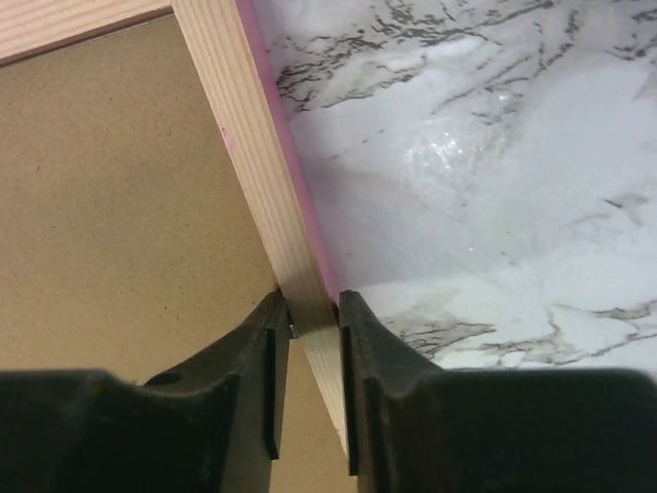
does the camera sit more than 0.3 meters from the spot at (232, 23)
Yes or no?
no
does the camera sit more than 0.1 meters from the spot at (258, 294)
Yes or no?
yes
does the camera sit more than 0.12 meters from the spot at (197, 245)
Yes or no?
yes
does the camera sit more than 0.06 meters from the spot at (242, 338)
Yes or no?
yes
